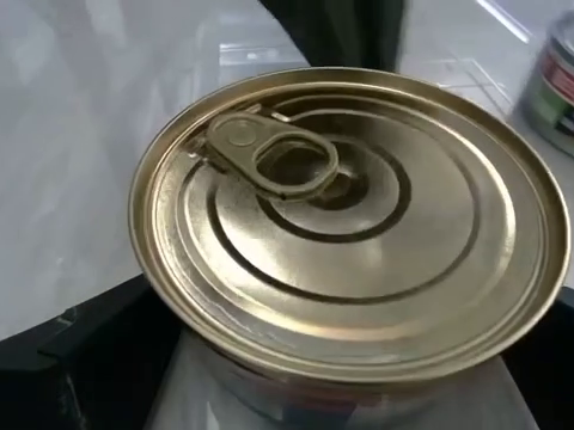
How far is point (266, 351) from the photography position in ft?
0.202

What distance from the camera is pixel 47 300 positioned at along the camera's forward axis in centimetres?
10.8

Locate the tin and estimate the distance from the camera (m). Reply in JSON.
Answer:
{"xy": [352, 233], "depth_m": 0.078}

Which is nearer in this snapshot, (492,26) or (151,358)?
(151,358)

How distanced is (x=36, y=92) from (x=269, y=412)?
17.6cm

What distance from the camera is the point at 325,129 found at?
0.311ft

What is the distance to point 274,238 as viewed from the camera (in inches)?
3.06

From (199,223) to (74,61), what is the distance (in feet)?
0.565

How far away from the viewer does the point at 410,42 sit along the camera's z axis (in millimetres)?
218

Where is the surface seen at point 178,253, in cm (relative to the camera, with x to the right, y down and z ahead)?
(-2.0, 0.7, 7.3)

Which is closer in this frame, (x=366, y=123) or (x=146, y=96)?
(x=366, y=123)

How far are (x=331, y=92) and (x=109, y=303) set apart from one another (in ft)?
0.233

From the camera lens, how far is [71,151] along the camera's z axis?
5.98 inches

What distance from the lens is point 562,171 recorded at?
0.143 meters

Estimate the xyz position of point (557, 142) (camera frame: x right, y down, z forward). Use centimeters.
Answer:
(10.8, -2.9, 14.9)

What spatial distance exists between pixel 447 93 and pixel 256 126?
47mm

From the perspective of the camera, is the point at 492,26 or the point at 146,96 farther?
the point at 492,26

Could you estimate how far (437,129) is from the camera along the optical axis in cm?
9.2
